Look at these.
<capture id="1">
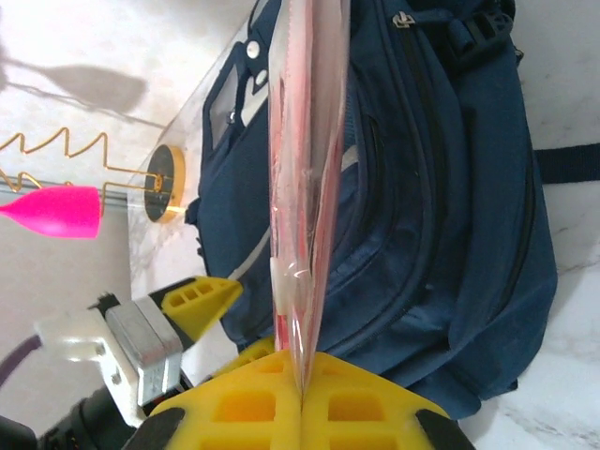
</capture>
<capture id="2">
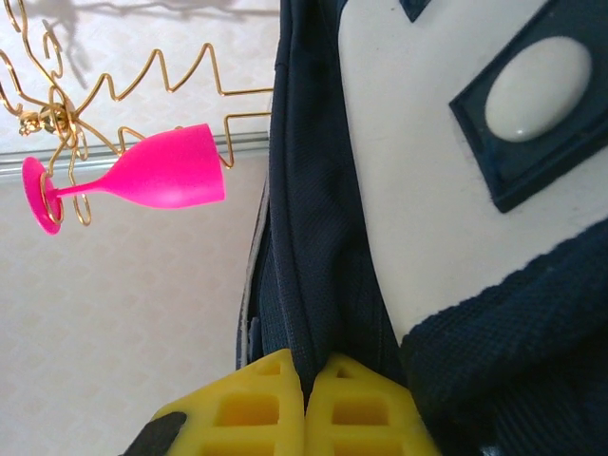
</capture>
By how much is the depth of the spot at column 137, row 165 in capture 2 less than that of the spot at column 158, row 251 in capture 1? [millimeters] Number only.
387
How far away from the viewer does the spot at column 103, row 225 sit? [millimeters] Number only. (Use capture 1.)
932
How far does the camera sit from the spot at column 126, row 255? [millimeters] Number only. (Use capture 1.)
936
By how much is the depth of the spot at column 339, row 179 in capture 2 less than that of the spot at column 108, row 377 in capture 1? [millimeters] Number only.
94
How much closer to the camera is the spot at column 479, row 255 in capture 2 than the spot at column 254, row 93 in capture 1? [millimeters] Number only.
338
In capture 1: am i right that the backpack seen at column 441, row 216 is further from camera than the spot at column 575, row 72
no
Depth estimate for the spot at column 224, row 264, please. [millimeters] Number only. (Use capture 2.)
715
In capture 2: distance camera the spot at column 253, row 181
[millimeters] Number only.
779
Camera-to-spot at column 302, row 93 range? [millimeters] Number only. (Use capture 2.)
114
